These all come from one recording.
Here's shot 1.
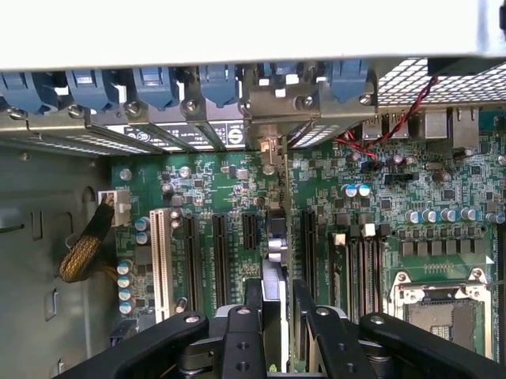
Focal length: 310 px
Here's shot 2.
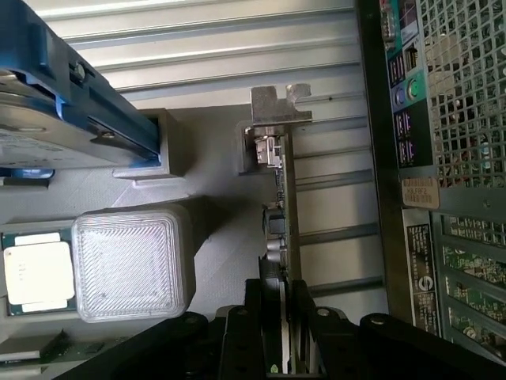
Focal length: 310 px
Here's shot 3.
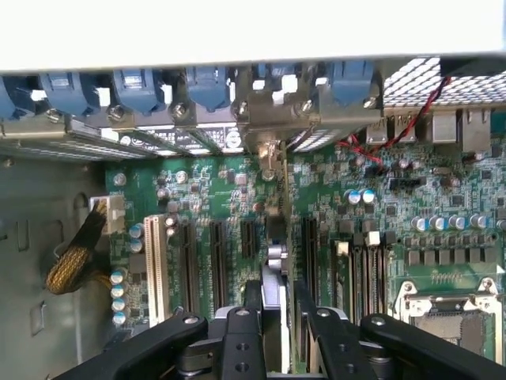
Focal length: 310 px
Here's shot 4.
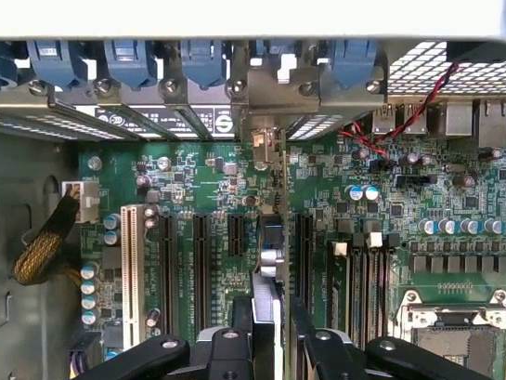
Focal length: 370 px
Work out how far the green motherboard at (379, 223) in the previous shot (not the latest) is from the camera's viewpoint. 21.1 cm
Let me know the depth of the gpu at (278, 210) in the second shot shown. 15.0 cm
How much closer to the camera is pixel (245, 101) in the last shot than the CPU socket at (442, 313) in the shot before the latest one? 9.9 cm
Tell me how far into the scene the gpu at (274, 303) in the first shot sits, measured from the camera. 12.2 cm
